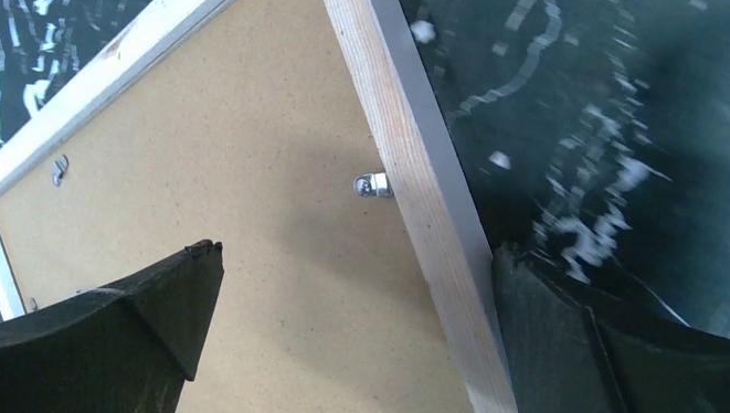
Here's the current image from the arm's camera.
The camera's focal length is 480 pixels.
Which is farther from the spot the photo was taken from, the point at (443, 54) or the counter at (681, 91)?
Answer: point at (443, 54)
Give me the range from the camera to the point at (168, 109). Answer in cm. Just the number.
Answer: 21.5
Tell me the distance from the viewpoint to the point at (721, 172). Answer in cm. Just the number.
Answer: 11.7
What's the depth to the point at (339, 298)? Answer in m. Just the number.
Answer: 0.183
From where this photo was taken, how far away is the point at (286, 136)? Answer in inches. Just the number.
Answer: 7.1
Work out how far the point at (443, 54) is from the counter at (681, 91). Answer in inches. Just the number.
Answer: 2.6
